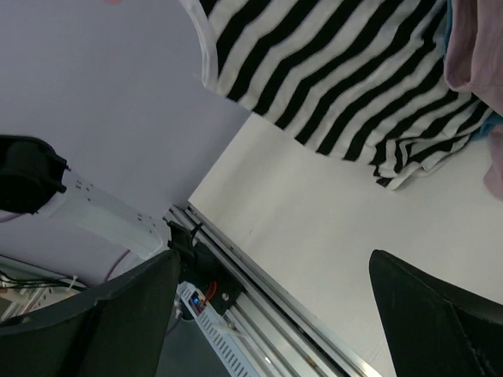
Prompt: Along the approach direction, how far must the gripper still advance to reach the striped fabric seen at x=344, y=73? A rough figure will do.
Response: That'd be 30 cm.

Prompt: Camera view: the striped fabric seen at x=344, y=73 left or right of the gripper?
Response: Going by the photo, right.

